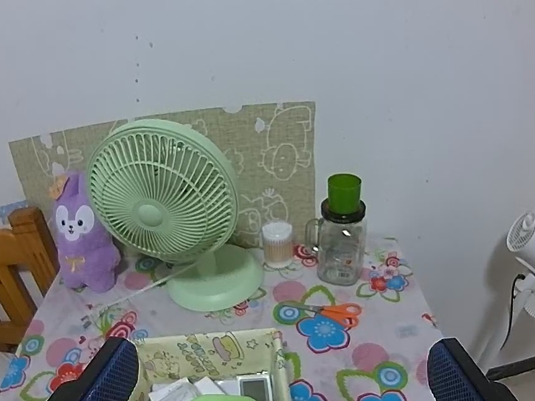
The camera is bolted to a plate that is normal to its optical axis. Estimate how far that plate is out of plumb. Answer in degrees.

28

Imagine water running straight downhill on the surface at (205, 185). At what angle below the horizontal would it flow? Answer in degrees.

83

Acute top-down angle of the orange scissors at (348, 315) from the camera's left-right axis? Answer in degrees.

23

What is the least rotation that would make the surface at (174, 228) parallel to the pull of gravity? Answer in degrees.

11

